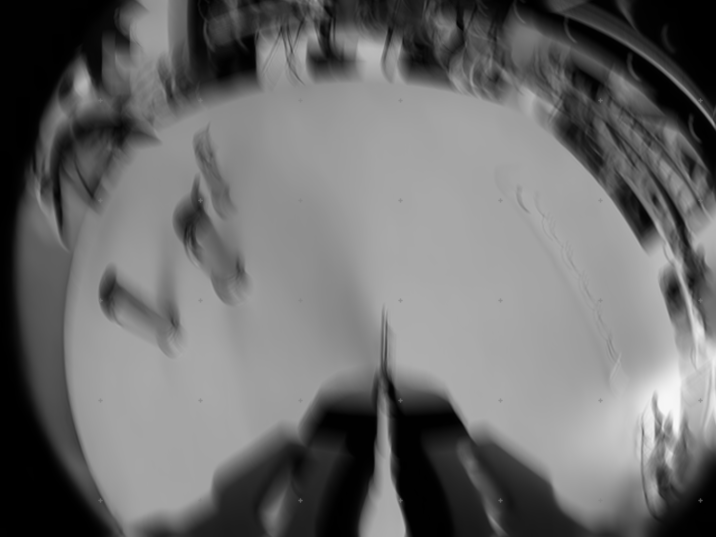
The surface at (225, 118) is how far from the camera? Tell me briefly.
25.3 centimetres.

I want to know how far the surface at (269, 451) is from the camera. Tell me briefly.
Looks like 4.9 centimetres.

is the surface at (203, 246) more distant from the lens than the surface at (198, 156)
no

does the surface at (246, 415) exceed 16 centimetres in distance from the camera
no

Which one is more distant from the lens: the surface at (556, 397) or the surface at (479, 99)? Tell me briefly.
The surface at (479, 99), I'd say.

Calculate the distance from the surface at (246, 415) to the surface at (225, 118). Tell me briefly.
About 38.7 centimetres.

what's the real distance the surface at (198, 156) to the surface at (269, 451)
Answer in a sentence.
It comes to 18.2 centimetres.

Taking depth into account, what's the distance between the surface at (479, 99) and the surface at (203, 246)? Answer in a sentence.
They're about 69.6 centimetres apart.

